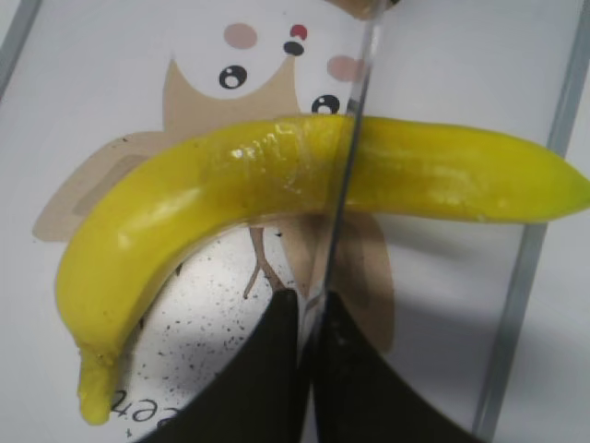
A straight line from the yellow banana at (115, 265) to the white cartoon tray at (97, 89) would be 7 centimeters long.
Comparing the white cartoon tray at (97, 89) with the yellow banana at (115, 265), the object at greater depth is the white cartoon tray.
